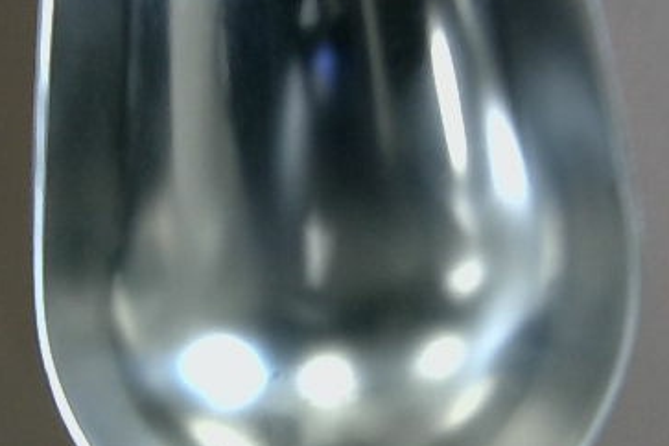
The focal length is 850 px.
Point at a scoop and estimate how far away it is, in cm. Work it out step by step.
Pixel: (334, 231)
Edge pixels: (35, 234), (634, 234)
Apparent size = 634 - 35 = 599 px
Real size ~ 11.1 cm
Distance = focal length * real size / apparent size = 850 * 11.1 / 599 = 15.8 cm
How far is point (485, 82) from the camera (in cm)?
15.4
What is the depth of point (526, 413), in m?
0.17
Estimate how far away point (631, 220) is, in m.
0.16
